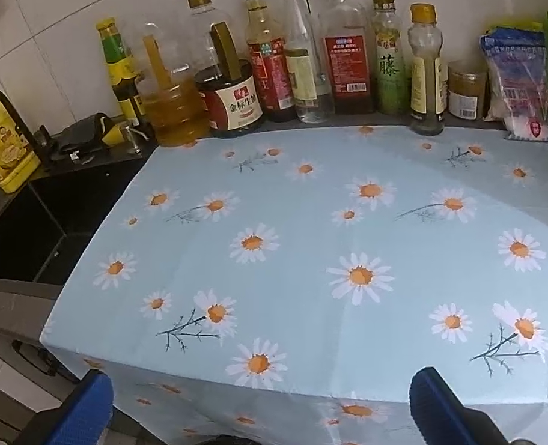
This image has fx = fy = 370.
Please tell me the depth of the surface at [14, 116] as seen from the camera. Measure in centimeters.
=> 66.2 cm
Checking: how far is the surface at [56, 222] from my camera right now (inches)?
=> 33.4 in
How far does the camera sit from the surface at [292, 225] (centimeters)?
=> 43.5 cm
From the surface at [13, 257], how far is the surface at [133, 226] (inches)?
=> 18.7 in
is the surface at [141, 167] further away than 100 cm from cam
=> no
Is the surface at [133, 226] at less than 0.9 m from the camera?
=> yes
